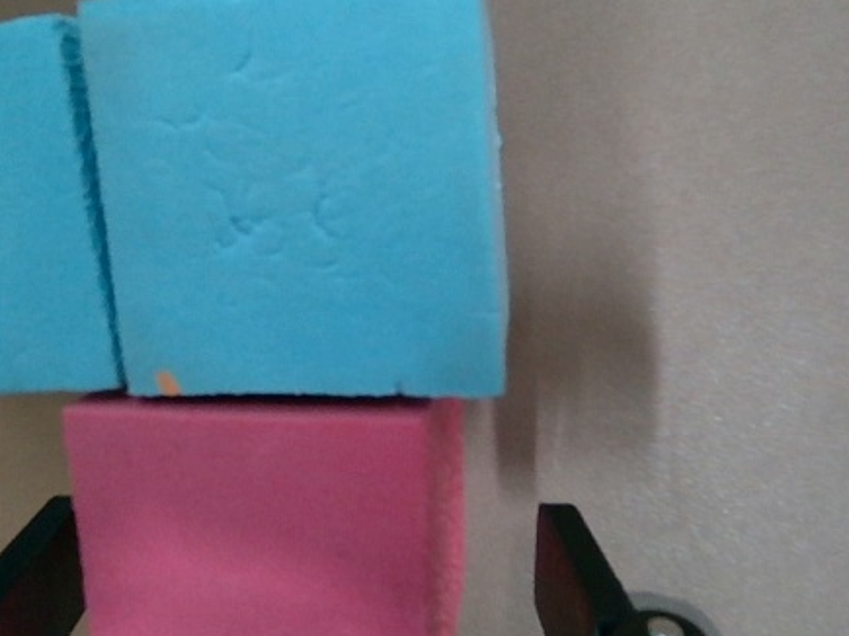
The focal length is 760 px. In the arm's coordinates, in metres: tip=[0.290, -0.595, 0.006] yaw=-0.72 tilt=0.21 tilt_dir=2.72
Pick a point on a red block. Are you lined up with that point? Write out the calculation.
Red block: pixel (260, 551)
Where the gripper would land: (315, 542)
Error right in the picture ~ 0.004 m
Error up in the picture ~ 0.025 m
Picture right, in the arm's axes = (cos(yaw), sin(yaw)) = (cos(-0.72), sin(-0.72)) = (0.752, -0.659)
Picture up, in the arm's axes = (-sin(yaw), cos(yaw)) = (0.659, 0.752)
Move = error right * picture right + error up * picture up = 0.004 * (0.752, -0.659) + 0.025 * (0.659, 0.752) = (0.019, 0.016) m
Goal = tip + move = (0.290, -0.595) + (0.019, 0.016) = (0.309, -0.579) m
Distance to move = sqrt(0.019**2 + 0.016**2) = 0.025 m
Lined up (within 0.02 m)? 0.025 >= 0.02, so no
